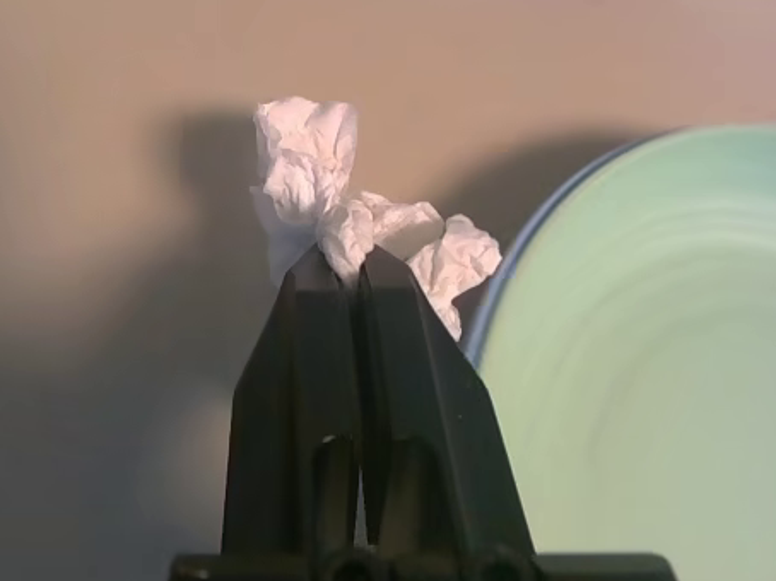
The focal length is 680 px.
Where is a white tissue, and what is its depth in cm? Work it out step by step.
Location: (306, 139)
Edge pixels: (262, 178), (499, 252)
Size in the image = √((499 - 262)² + (252 - 178)²) = 248 px
True size ≈ 4.9 cm
Distance = focal length · true size / size in the image = 680 · 4.9 / 248 = 13.4 cm
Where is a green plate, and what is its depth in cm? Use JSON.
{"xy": [657, 342], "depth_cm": 17.2}
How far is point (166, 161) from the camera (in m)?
0.162
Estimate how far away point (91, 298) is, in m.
0.146
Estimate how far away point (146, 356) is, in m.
0.144
